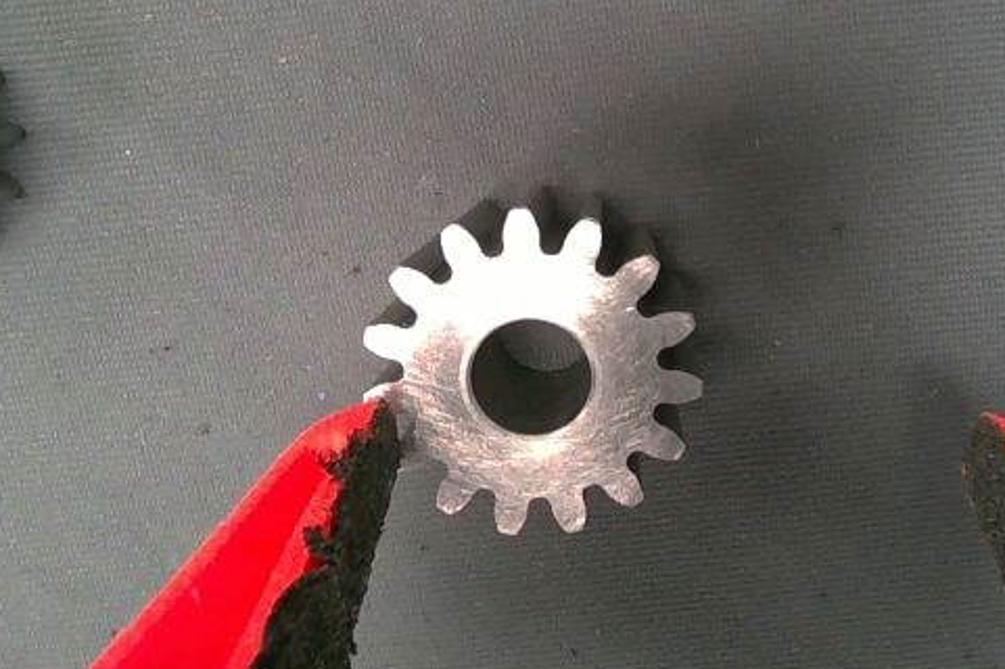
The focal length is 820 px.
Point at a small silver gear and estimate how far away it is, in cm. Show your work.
Pixel: (525, 283)
Edges: (446, 231), (628, 504)
Span in the image = √((628 - 446)² + (504 - 231)²) = 328 px
Physical span ≈ 3.9 cm
Distance from the camera = focal length · physical span / span in the image = 820 · 3.9 / 328 = 9.8 cm
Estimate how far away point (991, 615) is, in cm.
13.1
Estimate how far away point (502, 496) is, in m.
0.097
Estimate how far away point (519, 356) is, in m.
0.117
